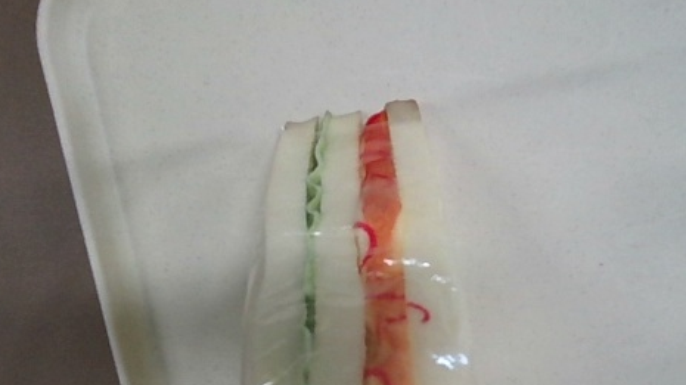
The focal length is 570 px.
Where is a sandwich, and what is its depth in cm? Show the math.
Pixel: (359, 372)
Endpoints: (245, 354), (466, 354)
Span in pixels = 466 - 245 = 221 px
Actual span ≈ 5.0 cm
Distance = focal length * actual span / span in pixels = 570 * 5.0 / 221 = 12.9 cm
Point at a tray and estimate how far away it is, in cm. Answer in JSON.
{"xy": [657, 182], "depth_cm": 20.7}
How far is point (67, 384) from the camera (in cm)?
20.8
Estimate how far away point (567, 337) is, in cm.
21.1
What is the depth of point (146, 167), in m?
0.197
